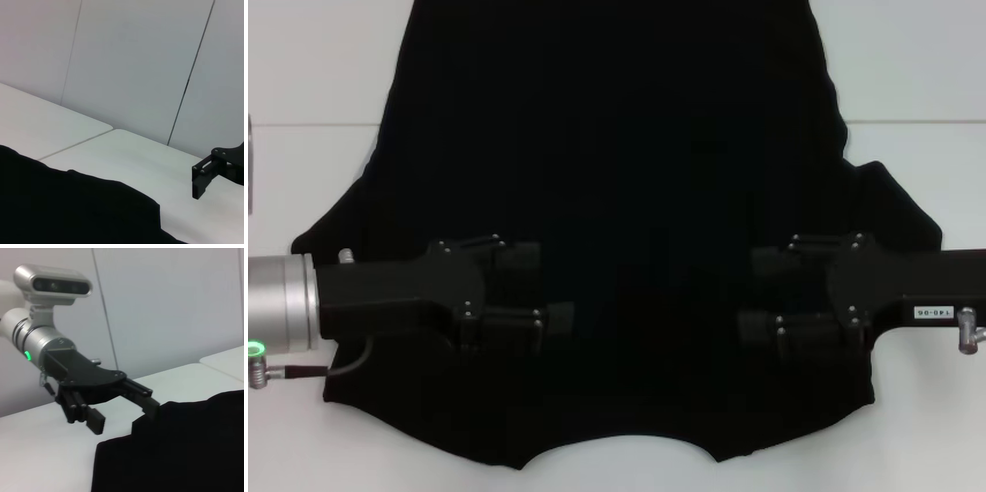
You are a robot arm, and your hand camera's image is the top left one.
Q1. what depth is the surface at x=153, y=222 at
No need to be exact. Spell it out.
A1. Four hundred sixty-eight millimetres

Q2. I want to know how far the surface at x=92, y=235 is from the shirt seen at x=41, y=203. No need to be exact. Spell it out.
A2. Ninety-eight millimetres

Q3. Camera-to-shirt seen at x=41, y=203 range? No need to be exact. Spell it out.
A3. Four hundred fifty-nine millimetres

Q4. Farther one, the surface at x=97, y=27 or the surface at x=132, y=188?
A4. The surface at x=97, y=27

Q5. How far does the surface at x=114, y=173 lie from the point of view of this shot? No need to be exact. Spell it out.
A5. Six hundred twenty-eight millimetres

